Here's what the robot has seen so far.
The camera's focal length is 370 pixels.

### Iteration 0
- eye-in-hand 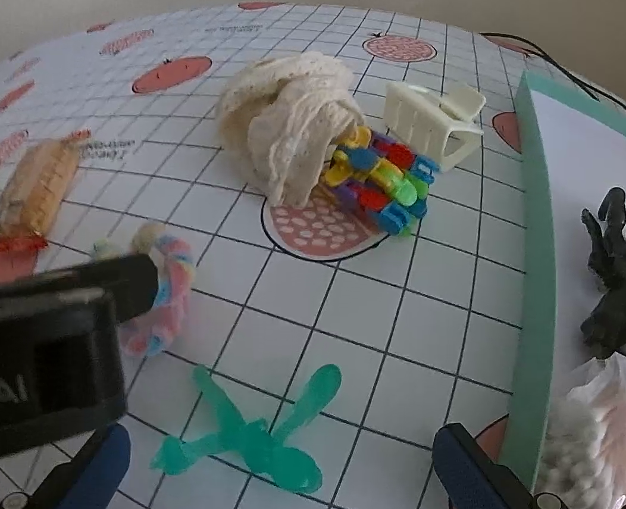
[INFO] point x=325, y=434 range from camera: 4.4 in.
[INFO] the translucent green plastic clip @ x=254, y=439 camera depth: 4.2 in.

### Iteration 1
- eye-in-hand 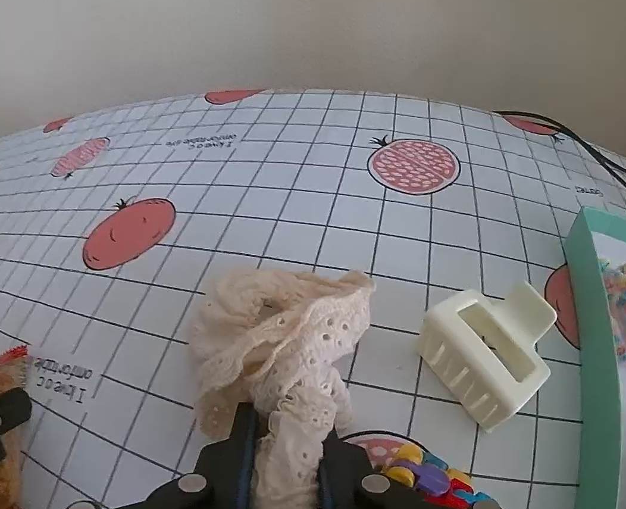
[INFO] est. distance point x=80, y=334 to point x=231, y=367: 5.0 in.
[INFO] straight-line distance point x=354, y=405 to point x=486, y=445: 2.3 in.
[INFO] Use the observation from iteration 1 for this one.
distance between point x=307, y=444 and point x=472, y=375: 2.8 in.

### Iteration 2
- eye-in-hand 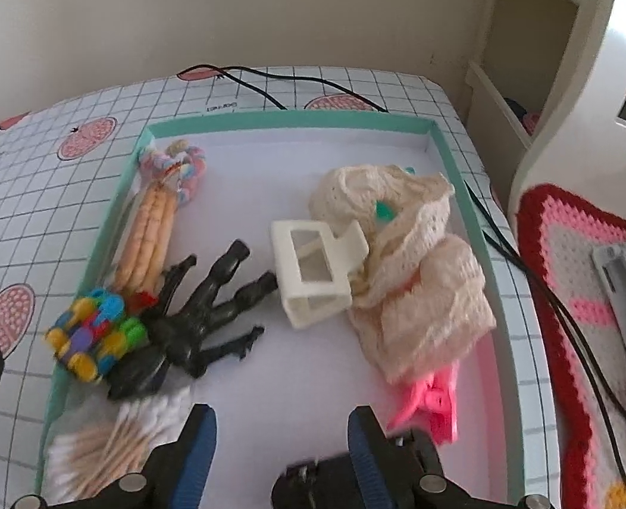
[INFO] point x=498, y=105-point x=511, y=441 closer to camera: Point x=511, y=441.
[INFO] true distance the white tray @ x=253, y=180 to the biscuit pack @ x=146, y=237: 3.8 in.
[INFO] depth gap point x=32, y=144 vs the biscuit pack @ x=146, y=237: 5.4 in.
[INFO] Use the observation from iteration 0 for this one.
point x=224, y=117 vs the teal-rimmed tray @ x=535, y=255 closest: The teal-rimmed tray @ x=535, y=255.
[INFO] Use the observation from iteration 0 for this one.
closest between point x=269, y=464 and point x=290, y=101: Point x=269, y=464.
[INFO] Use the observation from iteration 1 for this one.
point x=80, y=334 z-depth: 6.7 in.
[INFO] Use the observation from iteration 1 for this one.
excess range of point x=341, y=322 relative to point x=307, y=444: 1.1 in.
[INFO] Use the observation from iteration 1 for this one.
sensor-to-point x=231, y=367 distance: 3.8 in.
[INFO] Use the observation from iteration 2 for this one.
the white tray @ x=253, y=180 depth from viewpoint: 10.1 in.
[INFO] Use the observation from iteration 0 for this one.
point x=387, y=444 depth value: 4.3 in.
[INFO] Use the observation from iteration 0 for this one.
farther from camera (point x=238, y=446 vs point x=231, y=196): Point x=231, y=196.
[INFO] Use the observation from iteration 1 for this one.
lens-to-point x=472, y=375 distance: 4.6 in.
